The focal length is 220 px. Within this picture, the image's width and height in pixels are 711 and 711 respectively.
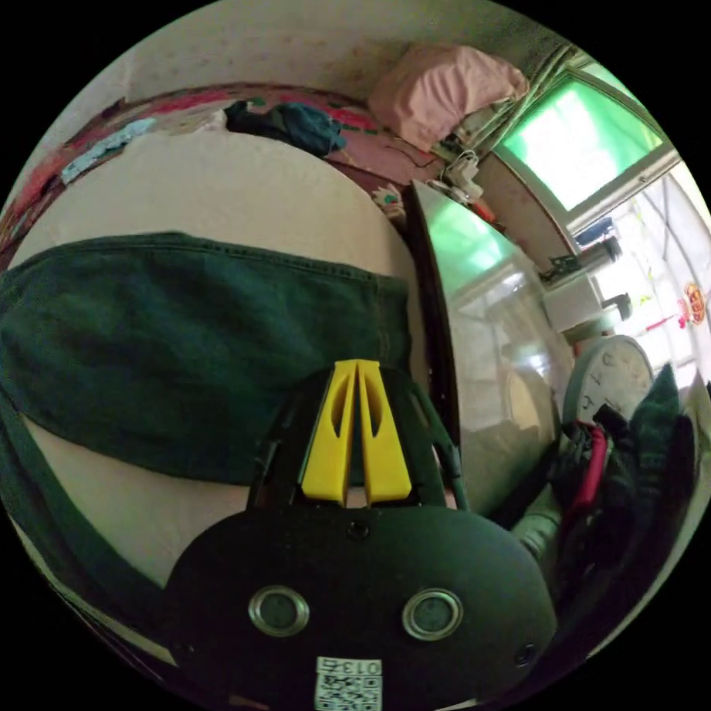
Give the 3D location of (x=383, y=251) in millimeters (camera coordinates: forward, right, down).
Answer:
(328, 45, -169)

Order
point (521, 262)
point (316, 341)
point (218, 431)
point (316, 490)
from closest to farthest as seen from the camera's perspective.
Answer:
1. point (316, 490)
2. point (218, 431)
3. point (316, 341)
4. point (521, 262)

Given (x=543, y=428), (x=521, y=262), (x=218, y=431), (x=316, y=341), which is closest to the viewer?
(x=218, y=431)

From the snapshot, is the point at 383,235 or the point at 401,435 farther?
the point at 383,235

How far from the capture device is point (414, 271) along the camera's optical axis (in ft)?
1.11

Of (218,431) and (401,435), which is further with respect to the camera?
(218,431)

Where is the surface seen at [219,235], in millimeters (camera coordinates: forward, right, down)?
(229, -179, -160)

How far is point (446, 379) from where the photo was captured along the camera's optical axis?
0.839 ft

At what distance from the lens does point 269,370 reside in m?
0.19

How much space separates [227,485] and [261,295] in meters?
0.18

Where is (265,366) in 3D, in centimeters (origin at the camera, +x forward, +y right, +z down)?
(19.0, -8.3, 1.0)

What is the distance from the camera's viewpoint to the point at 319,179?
33.3 cm

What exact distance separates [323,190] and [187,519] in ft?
1.64

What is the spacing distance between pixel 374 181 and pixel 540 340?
1.951 feet

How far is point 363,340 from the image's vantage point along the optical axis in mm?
239

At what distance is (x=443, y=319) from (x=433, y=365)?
0.211 ft

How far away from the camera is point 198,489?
140 millimetres

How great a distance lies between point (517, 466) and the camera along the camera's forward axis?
24.3 centimetres

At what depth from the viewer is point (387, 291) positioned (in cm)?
27.5

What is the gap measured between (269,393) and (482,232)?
0.54 m

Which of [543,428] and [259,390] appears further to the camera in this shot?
[543,428]

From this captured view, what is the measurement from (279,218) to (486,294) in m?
0.36

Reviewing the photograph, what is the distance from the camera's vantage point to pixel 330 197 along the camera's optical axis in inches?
12.86
